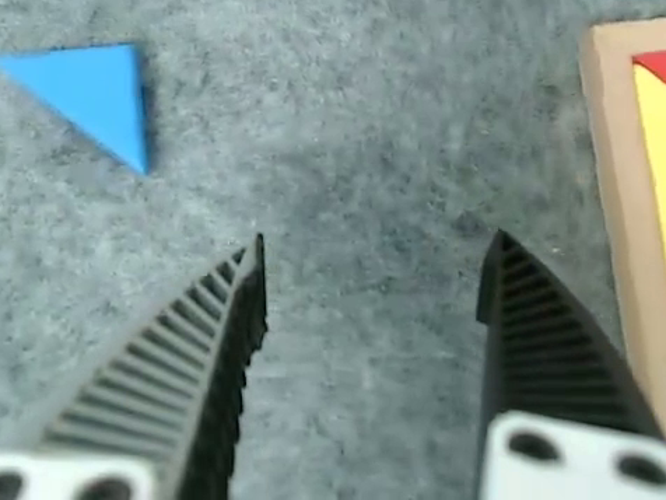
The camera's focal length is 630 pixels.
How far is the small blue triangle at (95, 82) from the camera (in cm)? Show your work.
Physical span ≈ 2.2 cm
Edges: (68, 119), (123, 45)
Span in the image = √((123 - 68)² + (119 - 45)²) = 92 px
Depth = focal length · physical span / span in the image = 630 · 2.2 / 92 = 15.1 cm
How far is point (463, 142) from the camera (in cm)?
16.1
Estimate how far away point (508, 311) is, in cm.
10.2
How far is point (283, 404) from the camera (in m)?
0.152
